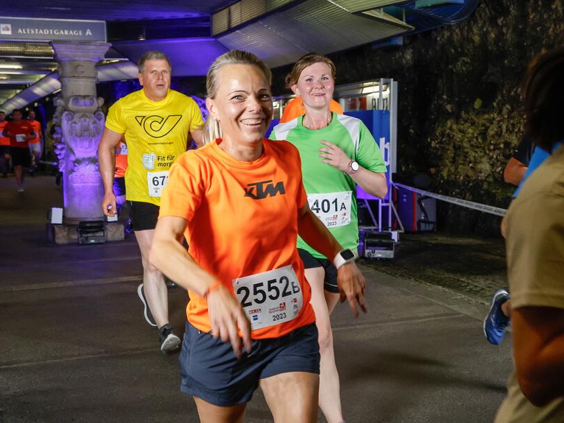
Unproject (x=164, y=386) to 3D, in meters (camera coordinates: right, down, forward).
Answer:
(-0.70, 1.04, 4.43)

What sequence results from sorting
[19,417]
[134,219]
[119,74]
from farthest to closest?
[119,74]
[134,219]
[19,417]

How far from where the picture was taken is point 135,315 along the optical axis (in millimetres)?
6204

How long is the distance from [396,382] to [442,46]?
758 centimetres

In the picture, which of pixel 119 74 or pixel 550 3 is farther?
pixel 119 74

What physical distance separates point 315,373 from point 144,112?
10.6 feet

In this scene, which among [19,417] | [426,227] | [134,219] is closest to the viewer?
[19,417]

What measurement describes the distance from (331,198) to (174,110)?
2.01 metres

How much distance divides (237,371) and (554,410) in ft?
4.16

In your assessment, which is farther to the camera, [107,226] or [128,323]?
[107,226]

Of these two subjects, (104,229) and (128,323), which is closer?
(128,323)

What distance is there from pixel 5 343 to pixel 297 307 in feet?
11.7

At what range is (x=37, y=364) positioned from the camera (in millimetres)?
4854

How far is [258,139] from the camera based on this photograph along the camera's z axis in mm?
2436

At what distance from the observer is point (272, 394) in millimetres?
2403

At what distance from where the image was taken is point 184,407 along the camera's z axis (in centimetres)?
410

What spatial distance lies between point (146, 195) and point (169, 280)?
8.14ft

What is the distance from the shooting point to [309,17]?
11.6 meters

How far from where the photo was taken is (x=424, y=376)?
4608 millimetres

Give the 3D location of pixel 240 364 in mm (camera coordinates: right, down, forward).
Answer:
(-132, 485, 2366)

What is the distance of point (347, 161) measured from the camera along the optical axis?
11.6 feet

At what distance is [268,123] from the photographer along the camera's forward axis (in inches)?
98.8

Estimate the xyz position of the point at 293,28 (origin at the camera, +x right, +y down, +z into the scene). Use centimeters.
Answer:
(19, -303, 1230)
